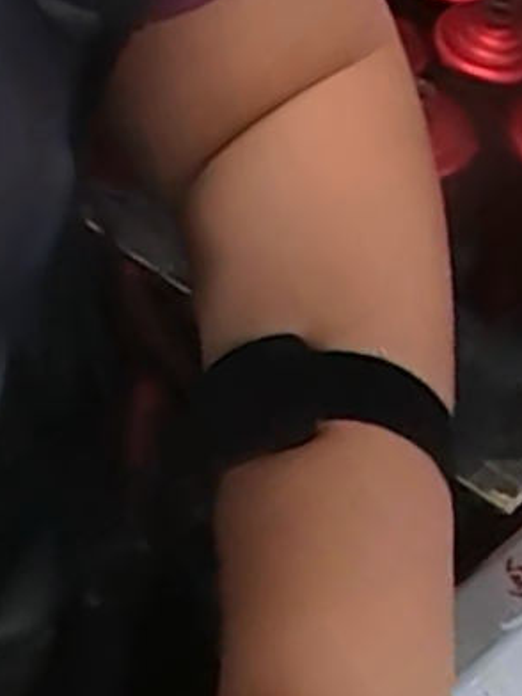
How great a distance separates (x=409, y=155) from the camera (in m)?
0.311

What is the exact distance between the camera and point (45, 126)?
251mm

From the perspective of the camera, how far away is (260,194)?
297 mm

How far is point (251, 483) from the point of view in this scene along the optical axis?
24.3cm

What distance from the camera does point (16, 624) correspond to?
29.9 cm

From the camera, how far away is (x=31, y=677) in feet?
0.983

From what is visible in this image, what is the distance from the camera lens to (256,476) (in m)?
0.243

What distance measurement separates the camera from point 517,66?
658 mm

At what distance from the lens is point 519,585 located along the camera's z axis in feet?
0.873
